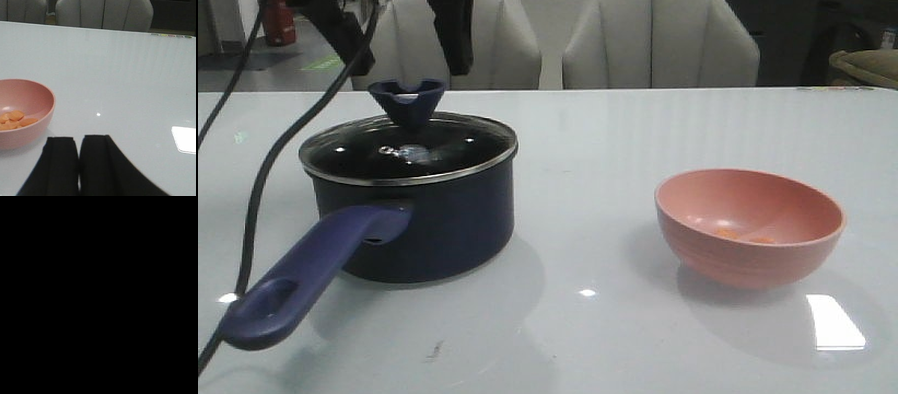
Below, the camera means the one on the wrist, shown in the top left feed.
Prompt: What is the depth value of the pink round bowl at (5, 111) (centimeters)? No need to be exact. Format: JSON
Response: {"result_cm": 38}

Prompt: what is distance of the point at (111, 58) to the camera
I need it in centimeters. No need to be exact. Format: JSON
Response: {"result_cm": 65}

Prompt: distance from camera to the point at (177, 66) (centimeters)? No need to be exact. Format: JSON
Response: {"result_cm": 65}

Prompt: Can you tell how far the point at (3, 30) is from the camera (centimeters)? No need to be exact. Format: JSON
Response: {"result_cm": 78}

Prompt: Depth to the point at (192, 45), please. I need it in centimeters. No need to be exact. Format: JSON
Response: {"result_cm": 80}

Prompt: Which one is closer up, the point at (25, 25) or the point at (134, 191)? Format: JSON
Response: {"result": "point at (134, 191)"}

